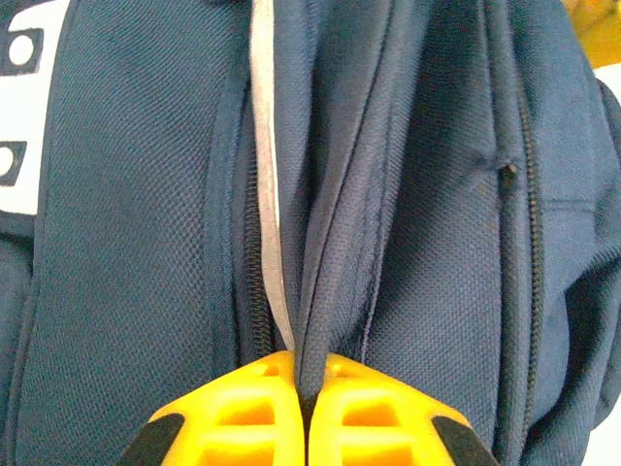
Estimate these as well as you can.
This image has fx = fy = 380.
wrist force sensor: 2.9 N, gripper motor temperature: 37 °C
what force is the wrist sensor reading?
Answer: 2.9 N
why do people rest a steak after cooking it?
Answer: so it keeps more of its juices
depth from camera for the surface at (243, 205)
(Unit: centimeters)
Answer: 10.6
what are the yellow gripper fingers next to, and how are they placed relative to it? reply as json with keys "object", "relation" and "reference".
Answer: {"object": "yellow gripper fingers", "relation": "on either side of", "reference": "fold of dark blue fabric"}
Tell me how far into the scene the backpack near (146, 243) sits, measured from the camera. (Unit: centimeters)
Answer: 11.3
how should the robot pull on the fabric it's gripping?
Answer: slowly and gently, so the zipper doesn't snag
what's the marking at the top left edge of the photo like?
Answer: it's a white strip with black squares that have white round dots in them.
